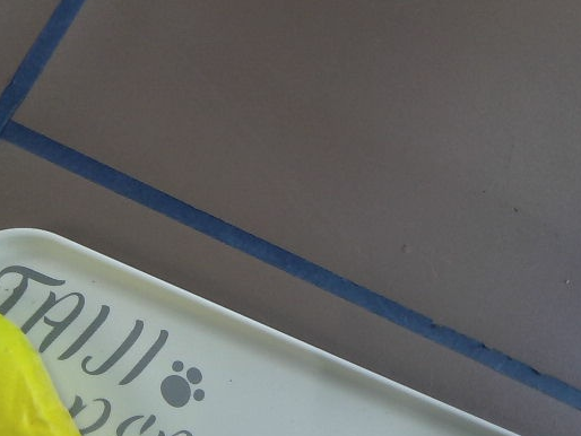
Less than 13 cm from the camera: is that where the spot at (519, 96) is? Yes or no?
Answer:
No
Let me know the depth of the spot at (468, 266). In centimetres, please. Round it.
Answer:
29 cm
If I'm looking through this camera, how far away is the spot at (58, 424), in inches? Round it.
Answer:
8 in
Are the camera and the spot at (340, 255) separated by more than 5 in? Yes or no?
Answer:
Yes
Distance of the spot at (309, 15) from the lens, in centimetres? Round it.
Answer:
28 cm
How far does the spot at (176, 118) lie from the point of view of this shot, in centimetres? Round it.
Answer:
26 cm
